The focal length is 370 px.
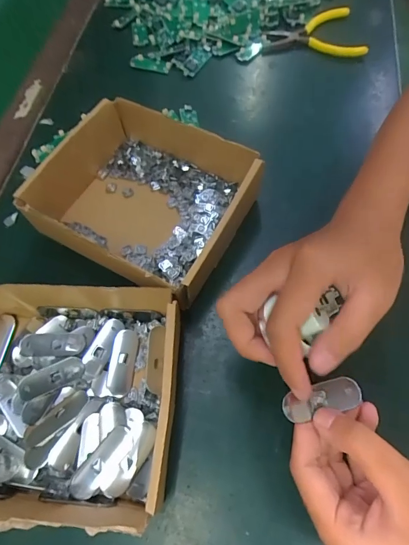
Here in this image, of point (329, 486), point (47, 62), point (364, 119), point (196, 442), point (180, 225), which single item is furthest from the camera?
point (47, 62)

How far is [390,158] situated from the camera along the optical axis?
1.012ft

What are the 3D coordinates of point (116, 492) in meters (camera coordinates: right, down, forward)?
(-0.058, 0.144, 0.243)

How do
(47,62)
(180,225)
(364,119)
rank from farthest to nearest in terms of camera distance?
(47,62)
(364,119)
(180,225)

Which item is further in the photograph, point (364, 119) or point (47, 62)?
point (47, 62)

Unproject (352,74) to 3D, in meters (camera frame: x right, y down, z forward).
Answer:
(0.171, -0.229, 0.430)

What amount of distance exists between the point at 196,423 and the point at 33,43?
3.767 ft

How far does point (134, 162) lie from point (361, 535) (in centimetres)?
33.7

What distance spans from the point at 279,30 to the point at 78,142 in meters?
0.304

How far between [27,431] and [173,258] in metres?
0.169

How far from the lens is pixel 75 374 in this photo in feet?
0.915

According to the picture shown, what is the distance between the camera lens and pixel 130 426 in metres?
0.259

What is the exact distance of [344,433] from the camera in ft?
0.648

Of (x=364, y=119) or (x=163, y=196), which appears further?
(x=364, y=119)

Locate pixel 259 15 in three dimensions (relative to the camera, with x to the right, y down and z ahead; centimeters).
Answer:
(6.8, -31.8, 45.9)

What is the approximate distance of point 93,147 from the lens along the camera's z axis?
0.358 m

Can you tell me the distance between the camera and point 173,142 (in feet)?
1.161

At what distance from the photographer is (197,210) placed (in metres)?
0.345

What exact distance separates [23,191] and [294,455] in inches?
10.93

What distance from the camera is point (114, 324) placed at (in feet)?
0.964

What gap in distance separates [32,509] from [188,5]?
21.65 inches

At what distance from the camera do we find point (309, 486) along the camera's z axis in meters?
0.198

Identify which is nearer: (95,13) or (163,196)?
(163,196)
